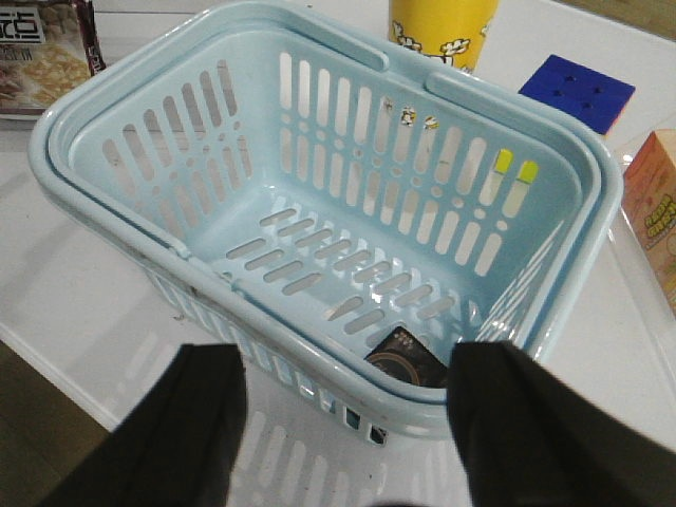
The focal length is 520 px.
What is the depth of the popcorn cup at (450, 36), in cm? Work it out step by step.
True size ≈ 9.1 cm
Edges: (390, 36), (485, 36)
Size in pixels = 485 - 390 = 95 px
Distance from the camera = focal length * true size / size in pixels = 520 * 9.1 / 95 = 49.8 cm
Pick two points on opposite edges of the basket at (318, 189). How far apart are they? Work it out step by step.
True size ≈ 25.7 cm
Edges: (220, 339), (420, 57)
Size in pixels = sqrt((420 - 220)^2 + (339 - 57)^2) = 346 px
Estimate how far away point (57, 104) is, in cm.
32.2
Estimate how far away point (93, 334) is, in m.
0.436
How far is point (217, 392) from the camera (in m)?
0.095
